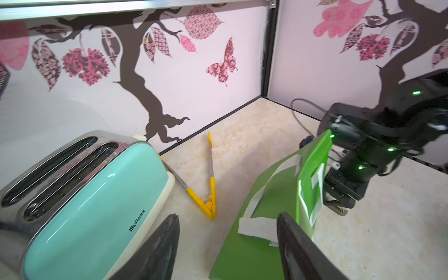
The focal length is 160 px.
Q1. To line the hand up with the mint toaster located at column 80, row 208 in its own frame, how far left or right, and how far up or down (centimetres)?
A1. 22.3 cm left, 11.5 cm down

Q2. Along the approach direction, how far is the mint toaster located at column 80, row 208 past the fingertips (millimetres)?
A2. 104 mm

